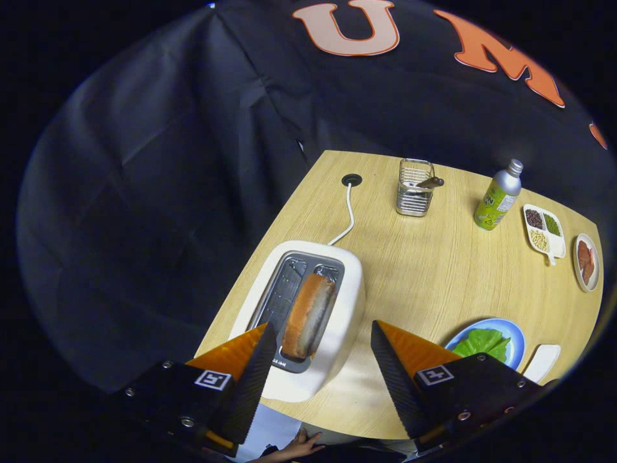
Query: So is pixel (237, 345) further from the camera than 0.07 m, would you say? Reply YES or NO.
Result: YES
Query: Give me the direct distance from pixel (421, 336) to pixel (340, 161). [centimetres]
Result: I get 60.6 cm.
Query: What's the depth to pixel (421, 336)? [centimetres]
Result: 28.5 cm, roughly.
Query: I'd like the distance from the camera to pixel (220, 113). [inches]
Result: It's about 25.0 in away.
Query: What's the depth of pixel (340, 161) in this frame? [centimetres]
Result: I'd say 65.3 cm.
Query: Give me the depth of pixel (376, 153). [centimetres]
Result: 78.6 cm, roughly.
